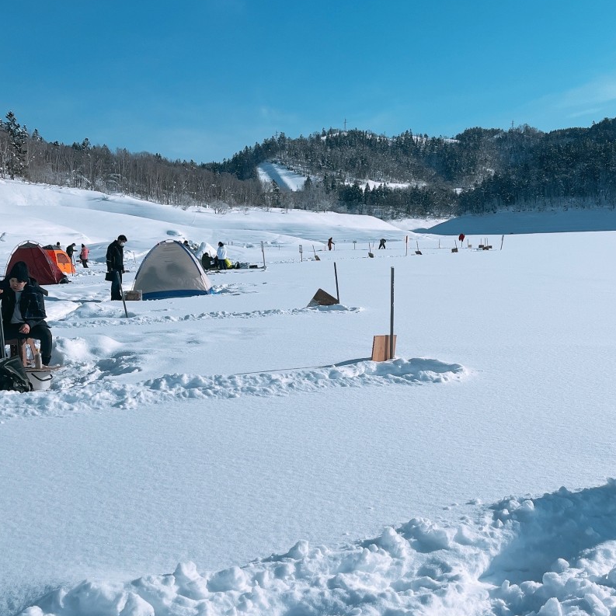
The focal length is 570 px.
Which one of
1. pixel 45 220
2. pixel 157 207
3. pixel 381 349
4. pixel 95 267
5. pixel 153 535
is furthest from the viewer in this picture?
pixel 157 207

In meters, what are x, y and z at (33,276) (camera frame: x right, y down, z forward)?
(-8.57, -0.98, 17.99)

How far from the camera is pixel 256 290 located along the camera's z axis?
1556cm

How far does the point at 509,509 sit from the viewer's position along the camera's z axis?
3.03 meters

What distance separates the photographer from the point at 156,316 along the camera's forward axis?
11049 millimetres

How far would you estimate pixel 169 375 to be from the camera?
6075 millimetres

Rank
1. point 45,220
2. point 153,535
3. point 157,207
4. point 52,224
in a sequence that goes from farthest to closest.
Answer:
point 157,207 > point 45,220 > point 52,224 > point 153,535

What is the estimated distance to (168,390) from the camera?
5696mm

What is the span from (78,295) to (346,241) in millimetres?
42583

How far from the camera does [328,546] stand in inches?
110

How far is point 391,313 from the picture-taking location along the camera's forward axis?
6.94m

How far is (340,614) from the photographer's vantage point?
226 centimetres

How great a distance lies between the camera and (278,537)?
9.49 feet

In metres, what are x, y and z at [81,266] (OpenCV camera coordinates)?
(-10.58, -1.93, 26.82)

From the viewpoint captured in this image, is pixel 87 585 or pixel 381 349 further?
pixel 381 349

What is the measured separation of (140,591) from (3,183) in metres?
78.3

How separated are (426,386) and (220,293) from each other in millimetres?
10007

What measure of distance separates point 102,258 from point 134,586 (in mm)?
28986

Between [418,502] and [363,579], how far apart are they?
84 cm

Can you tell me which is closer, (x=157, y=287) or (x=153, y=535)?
(x=153, y=535)

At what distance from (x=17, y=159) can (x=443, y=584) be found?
3567 inches

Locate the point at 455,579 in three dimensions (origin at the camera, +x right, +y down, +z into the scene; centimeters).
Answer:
(66, 122, 246)

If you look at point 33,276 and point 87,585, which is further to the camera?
point 33,276
